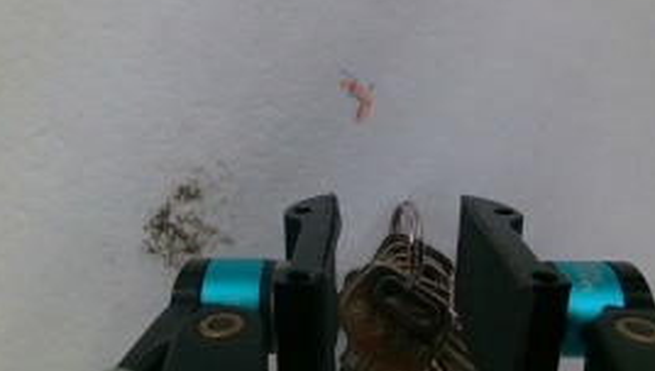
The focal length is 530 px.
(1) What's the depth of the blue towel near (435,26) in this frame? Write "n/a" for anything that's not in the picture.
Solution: n/a
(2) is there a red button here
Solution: Nope
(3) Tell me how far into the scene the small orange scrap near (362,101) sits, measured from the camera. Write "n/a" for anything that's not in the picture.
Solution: About 13 cm
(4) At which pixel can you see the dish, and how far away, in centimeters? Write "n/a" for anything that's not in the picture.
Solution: n/a
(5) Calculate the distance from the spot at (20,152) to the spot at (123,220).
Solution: About 3 cm
